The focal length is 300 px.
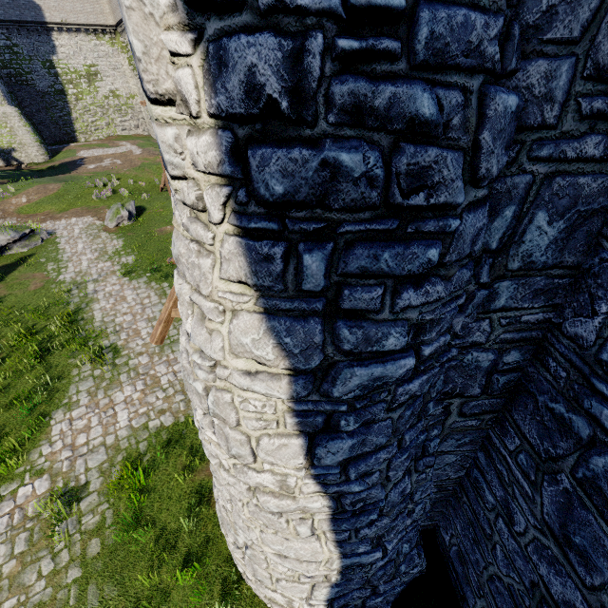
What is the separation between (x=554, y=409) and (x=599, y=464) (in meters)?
0.51

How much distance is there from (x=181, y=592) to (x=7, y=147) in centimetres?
4905

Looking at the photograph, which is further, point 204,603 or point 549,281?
point 204,603

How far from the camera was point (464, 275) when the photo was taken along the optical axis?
2309 millimetres

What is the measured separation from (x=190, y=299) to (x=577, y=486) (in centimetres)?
378

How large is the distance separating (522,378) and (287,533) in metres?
3.28

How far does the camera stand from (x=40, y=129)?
1623 inches

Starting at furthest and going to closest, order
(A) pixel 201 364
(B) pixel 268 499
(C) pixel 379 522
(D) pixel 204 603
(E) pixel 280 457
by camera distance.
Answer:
1. (D) pixel 204 603
2. (C) pixel 379 522
3. (B) pixel 268 499
4. (E) pixel 280 457
5. (A) pixel 201 364

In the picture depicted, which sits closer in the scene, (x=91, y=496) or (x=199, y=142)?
(x=199, y=142)

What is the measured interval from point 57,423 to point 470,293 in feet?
33.9

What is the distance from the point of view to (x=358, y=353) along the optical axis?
2291mm

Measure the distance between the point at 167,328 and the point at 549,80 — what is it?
4.62 meters

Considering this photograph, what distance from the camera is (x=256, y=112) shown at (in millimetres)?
1536

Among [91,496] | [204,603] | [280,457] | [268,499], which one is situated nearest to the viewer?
[280,457]

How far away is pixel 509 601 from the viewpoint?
12.5 feet

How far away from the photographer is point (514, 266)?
2.48 metres

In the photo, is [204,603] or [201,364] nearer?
[201,364]

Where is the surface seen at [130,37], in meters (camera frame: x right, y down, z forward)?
(-0.94, -1.44, 1.64)

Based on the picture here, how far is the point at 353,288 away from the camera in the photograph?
6.64ft

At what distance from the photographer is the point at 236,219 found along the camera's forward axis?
1844 mm

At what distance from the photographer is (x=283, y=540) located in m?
3.82

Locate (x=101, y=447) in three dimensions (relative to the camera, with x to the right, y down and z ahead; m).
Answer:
(-5.04, 3.57, 7.55)

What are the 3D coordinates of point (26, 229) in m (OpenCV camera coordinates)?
(-16.20, -4.35, 17.72)
